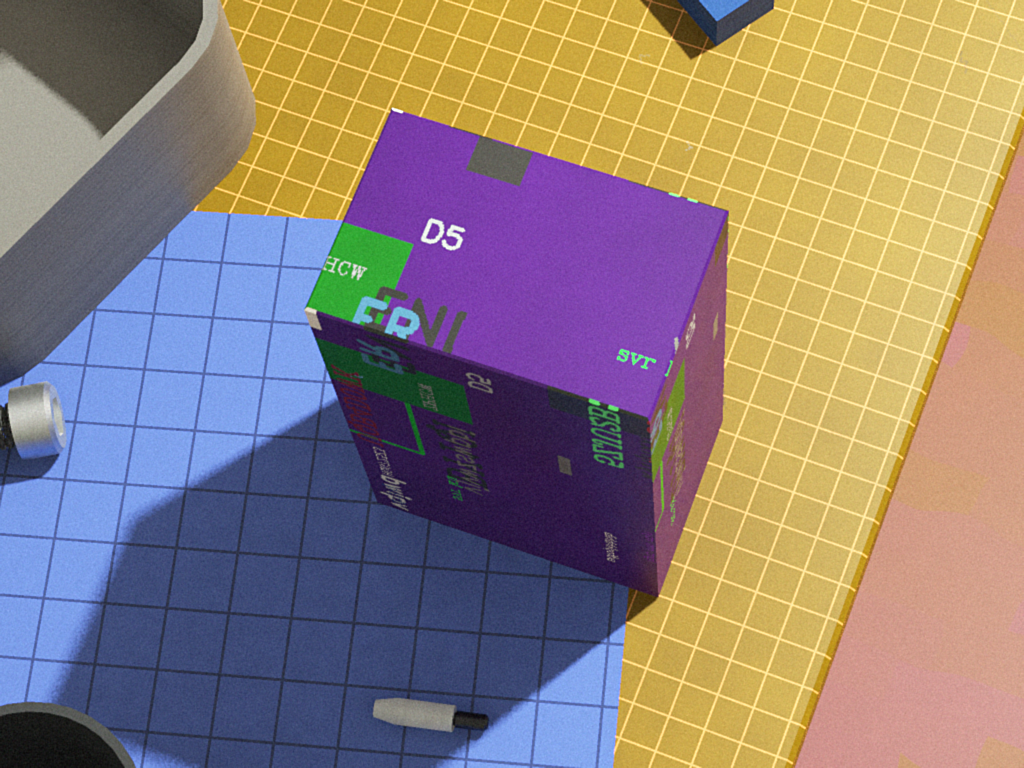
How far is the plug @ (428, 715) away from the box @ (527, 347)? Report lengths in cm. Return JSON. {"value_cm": 17.3}
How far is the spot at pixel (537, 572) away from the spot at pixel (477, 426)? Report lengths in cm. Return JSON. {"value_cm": 11.5}
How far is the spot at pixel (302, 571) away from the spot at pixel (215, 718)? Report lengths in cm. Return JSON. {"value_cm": 5.6}
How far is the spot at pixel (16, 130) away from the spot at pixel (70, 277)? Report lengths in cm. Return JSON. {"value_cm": 8.2}
